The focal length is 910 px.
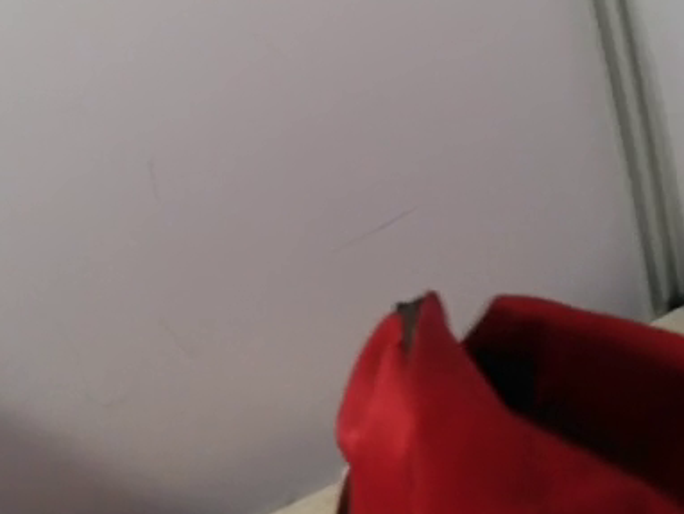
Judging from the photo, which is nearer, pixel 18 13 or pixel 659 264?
pixel 18 13

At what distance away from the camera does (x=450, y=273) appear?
0.799 m

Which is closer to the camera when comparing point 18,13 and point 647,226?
point 18,13

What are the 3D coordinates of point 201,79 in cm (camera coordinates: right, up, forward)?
(-10.5, 13.2, 66.9)

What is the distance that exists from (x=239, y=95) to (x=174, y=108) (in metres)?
0.050

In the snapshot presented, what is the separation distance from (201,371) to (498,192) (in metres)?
0.297

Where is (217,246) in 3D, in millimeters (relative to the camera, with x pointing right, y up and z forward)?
(-99, 8, 720)

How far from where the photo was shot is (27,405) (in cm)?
71.6

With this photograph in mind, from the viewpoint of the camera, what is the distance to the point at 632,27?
750 millimetres

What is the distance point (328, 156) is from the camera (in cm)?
72.3

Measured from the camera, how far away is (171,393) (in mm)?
753

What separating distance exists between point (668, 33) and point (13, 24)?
50.5cm

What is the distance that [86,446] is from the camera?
74.6 cm

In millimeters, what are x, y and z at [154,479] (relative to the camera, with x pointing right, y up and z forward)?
(-163, -194, 778)

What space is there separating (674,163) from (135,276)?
478 millimetres

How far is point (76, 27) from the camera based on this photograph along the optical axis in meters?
0.625

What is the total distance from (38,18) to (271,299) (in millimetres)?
291

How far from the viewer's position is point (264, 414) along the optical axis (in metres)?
0.790

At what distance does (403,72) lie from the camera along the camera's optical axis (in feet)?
2.357

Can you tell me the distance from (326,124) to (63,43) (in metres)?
0.212
